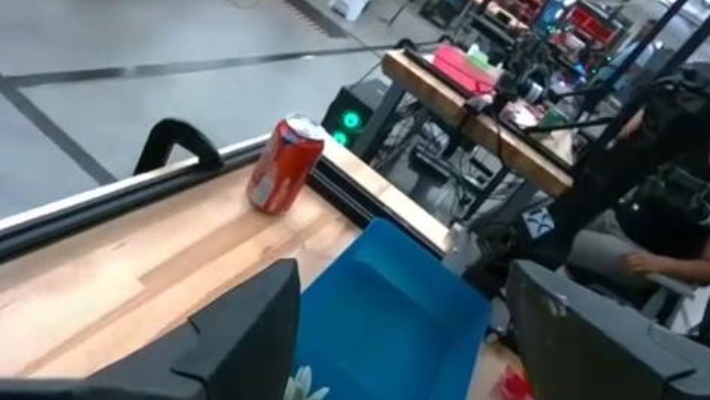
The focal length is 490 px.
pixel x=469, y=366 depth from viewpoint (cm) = 51.3
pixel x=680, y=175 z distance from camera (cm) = 155.1
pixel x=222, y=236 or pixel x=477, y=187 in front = pixel x=222, y=236
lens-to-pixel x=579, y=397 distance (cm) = 7.7
